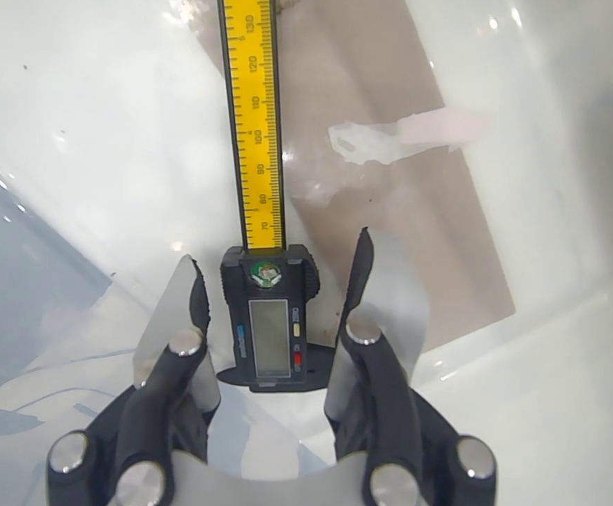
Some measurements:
The depth of the spot at pixel (169,8) is 9.4 centimeters.
Relative to the camera, the spot at pixel (386,407) sits at a depth of 7.0 centimeters.
In this image, the depth of the spot at pixel (380,336) is roughly 8.6 centimeters.
